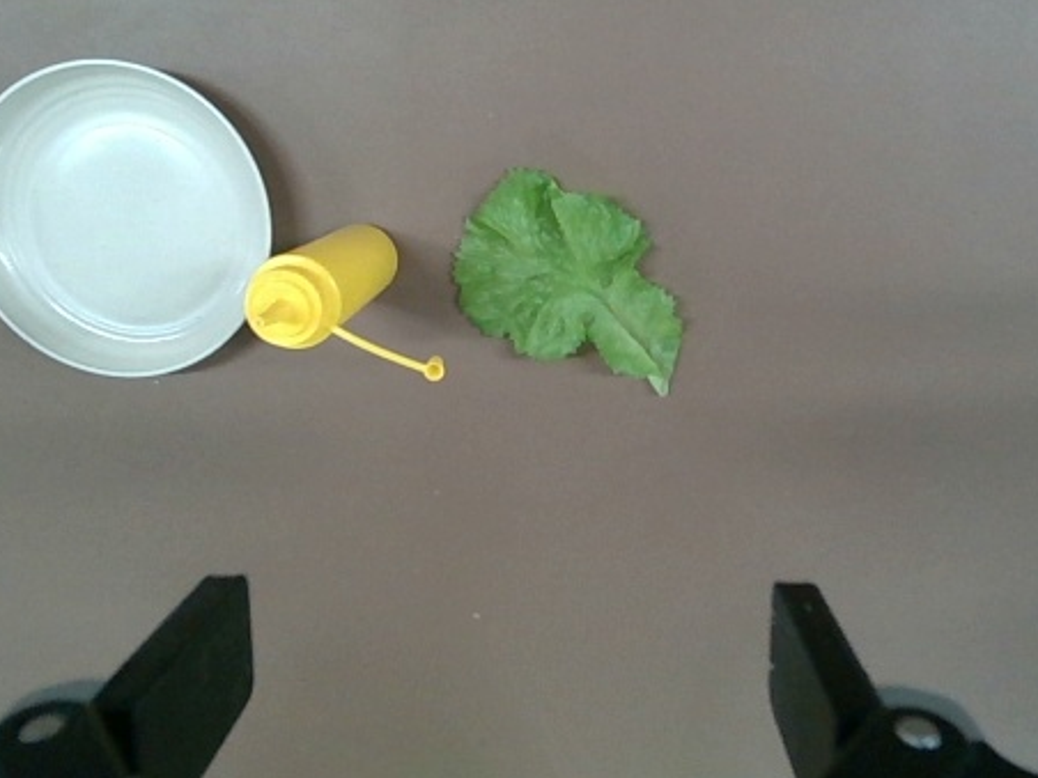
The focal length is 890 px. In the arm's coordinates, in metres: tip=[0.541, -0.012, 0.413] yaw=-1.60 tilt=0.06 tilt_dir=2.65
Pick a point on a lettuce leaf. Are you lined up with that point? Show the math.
Lettuce leaf: at (550, 281)
Spot straight below the gripper: (570, 267)
Error right in the picture: about -0.013 m
Error up in the picture: about -0.009 m
Picture right, in the arm's axes = (cos(yaw), sin(yaw)) = (cos(-1.60), sin(-1.60)) = (-0.029, -1.000)
Picture up, in the arm's axes = (-sin(yaw), cos(yaw)) = (1.000, -0.029)
Move = error right * picture right + error up * picture up = -0.013 * (-0.029, -1.000) + (-0.009) * (1.000, -0.029) = (-0.009, 0.013) m
New position = tip + move = (0.541, -0.012) + (-0.009, 0.013) = (0.532, 0.001) m
Distance to move = sqrt((-0.009)^2 + 0.013^2) = 0.016 m
Lined up (within 0.02 m)? 0.016 < 0.02, so yes
